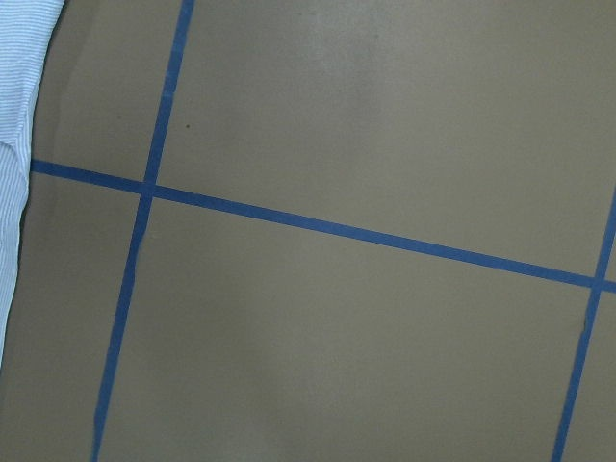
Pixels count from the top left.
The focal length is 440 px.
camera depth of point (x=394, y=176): 38.0 cm
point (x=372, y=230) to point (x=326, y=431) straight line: 17.8 cm
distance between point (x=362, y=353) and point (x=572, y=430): 21.0 cm
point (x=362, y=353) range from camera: 38.4 cm
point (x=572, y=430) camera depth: 40.5 cm
